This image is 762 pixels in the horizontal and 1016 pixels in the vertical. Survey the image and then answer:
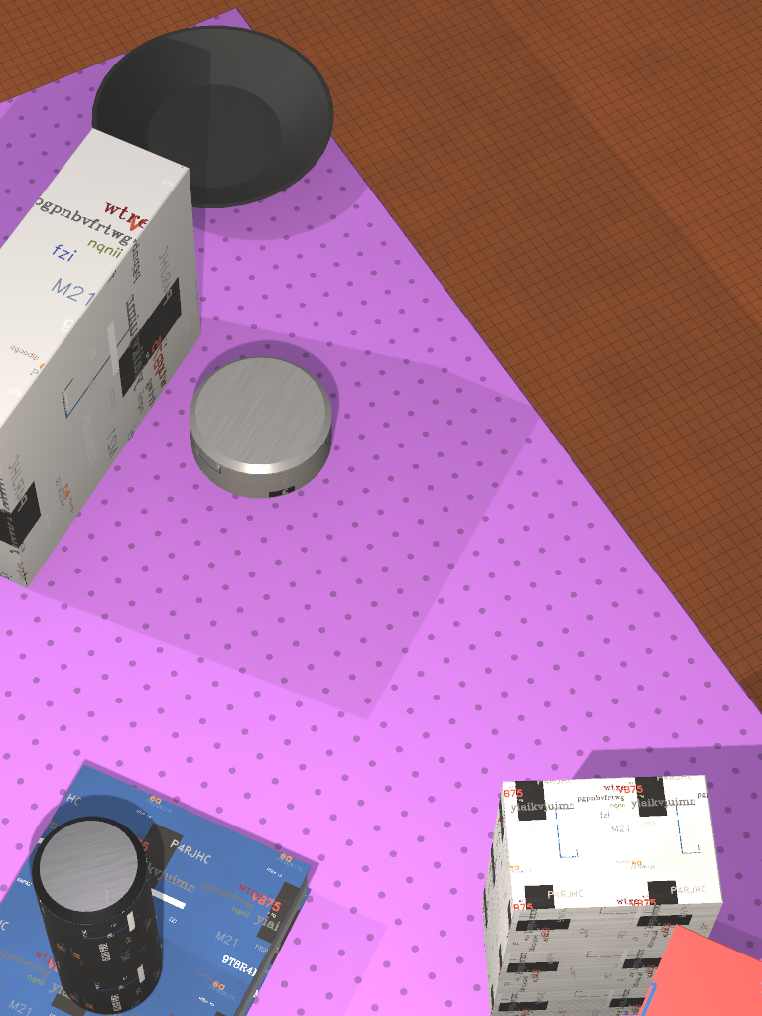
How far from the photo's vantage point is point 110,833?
1033mm

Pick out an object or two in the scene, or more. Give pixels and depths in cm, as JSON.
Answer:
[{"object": "plate", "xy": [220, 110], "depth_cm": 148.3}, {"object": "box", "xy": [593, 890], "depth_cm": 103.5}]

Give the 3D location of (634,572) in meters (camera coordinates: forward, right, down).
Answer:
(1.308, 0.149, 0.038)

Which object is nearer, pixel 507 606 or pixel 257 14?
pixel 507 606

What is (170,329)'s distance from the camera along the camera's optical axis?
1.334 m

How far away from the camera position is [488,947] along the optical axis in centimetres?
116.3

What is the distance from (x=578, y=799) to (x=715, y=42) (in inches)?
59.86

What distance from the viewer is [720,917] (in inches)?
47.11

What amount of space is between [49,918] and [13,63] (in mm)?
1512

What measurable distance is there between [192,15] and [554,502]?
1.241m

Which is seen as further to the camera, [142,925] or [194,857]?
[194,857]

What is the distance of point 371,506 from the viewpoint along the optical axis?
132.7 cm

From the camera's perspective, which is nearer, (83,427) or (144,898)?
(144,898)

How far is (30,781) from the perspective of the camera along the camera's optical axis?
48.34 inches

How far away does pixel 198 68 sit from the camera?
1.495 metres

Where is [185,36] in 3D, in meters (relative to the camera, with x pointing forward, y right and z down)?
(1.492, -0.132, -0.317)

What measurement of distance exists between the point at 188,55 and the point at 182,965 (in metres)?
0.645

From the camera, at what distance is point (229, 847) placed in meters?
1.175
